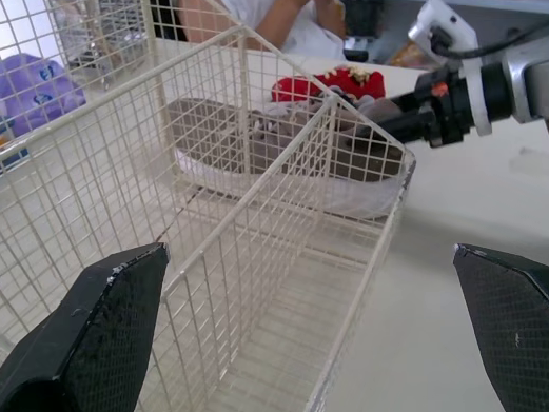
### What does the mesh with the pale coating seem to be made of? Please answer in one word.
Metal

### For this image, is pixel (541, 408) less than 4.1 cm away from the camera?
No

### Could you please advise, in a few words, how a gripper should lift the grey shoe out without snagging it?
Lift it straight up, clear of the wires.

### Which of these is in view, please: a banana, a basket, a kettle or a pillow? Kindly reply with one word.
Basket

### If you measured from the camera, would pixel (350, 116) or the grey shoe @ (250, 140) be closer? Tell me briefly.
Going with pixel (350, 116).

